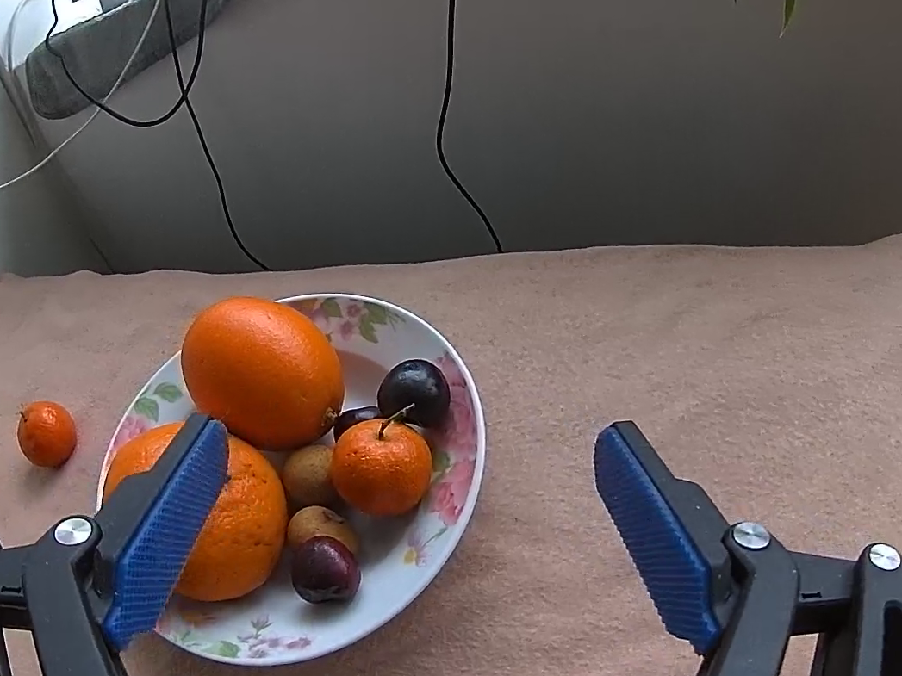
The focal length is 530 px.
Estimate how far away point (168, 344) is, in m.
0.316
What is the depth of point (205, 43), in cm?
38.3
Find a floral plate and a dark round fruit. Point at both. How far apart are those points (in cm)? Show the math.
Floral plate: pixel (267, 626), depth ≈ 15.6 cm
Dark round fruit: pixel (415, 385), depth ≈ 20.4 cm
Difference across the image ≈ 9.9 cm
Depth difference = 20.4 - 15.6 = 4.8 cm
Distance = sqrt(difference across the image^2 + depth difference^2) = sqrt(9.9^2 + 4.8^2) = 11.0 cm
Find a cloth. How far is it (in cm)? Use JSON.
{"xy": [823, 389], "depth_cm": 18.6}
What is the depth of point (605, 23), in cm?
31.9
